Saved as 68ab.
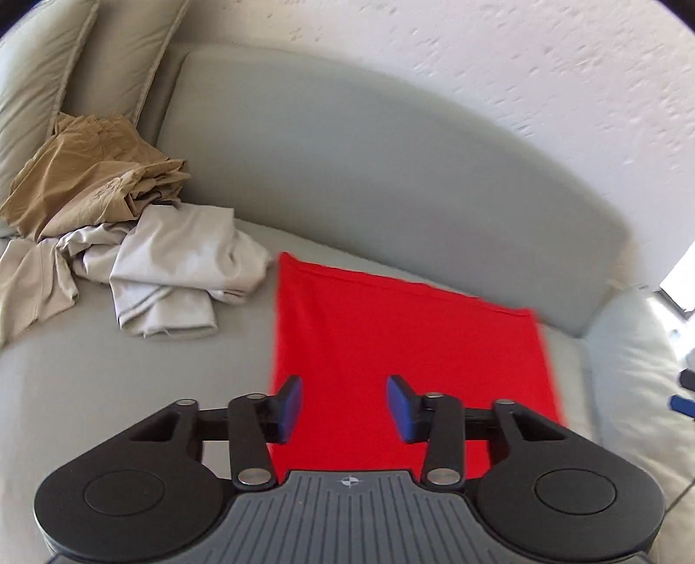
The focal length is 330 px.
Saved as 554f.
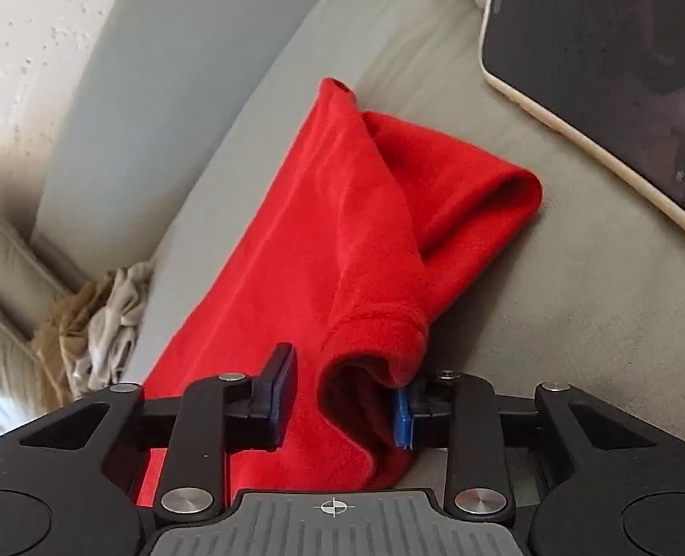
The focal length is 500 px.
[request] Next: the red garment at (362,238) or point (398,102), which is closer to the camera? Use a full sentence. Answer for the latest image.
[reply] Out of the red garment at (362,238) and point (398,102), closest to the camera is the red garment at (362,238).
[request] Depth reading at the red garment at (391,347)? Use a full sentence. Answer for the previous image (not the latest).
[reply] The distance from the camera to the red garment at (391,347) is 35.6 cm.
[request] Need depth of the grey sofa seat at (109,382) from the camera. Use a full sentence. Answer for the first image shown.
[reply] The depth of the grey sofa seat at (109,382) is 22.4 cm.
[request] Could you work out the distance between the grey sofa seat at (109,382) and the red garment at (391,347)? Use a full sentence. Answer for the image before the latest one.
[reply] Measured point to point, the grey sofa seat at (109,382) and the red garment at (391,347) are 29.6 cm apart.
